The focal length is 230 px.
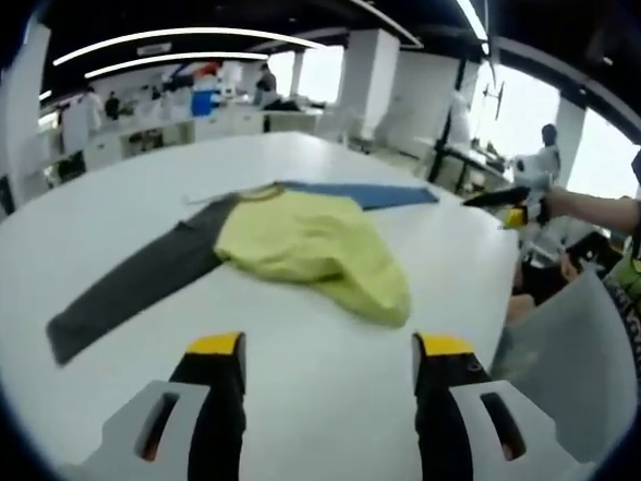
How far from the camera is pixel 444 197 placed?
0.655 meters

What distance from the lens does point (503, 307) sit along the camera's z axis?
0.949ft

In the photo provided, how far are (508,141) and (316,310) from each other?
3867mm

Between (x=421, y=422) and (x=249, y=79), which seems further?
(x=249, y=79)

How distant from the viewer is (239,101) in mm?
4607

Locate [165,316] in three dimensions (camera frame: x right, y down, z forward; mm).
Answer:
(-186, 91, 221)

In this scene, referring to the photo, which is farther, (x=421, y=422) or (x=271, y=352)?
(x=271, y=352)

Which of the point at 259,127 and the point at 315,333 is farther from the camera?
the point at 259,127

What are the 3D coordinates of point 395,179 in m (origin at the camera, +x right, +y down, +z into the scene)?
(0.246, -0.202, 0.721)

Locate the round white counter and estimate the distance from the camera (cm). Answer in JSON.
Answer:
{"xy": [318, 408], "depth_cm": 17.2}

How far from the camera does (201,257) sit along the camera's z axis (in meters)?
0.308

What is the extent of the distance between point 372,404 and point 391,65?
5029mm

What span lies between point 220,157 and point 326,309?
666 mm

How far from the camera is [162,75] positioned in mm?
3573

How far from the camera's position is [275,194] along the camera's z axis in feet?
1.638

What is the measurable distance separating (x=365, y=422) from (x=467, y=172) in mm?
2224

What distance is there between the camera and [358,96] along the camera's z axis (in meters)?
3.726

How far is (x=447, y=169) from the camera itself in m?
1.976
